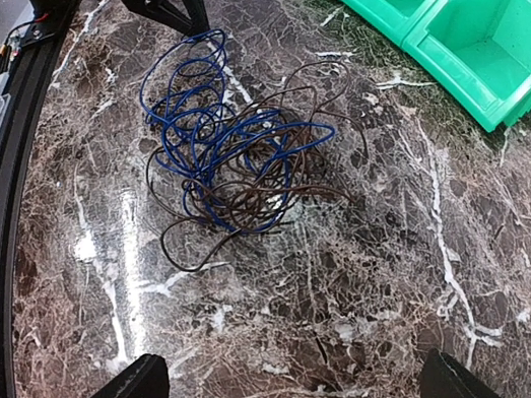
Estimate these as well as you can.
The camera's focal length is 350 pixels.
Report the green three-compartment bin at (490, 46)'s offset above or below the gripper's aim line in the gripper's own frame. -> It's 10.6 cm up.
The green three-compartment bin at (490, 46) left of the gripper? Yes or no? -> No.
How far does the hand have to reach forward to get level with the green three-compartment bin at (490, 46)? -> 33.8 cm more.
